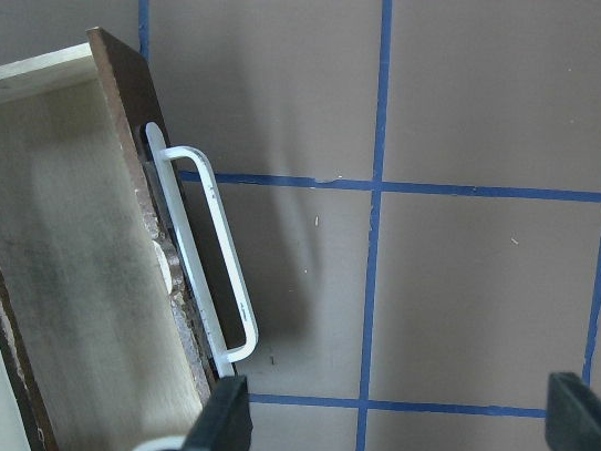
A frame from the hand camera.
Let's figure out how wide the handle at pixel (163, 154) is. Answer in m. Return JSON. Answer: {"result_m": 0.038}
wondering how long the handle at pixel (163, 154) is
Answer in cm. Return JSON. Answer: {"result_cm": 16.0}
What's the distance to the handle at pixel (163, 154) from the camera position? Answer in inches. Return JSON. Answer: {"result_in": 14.4}
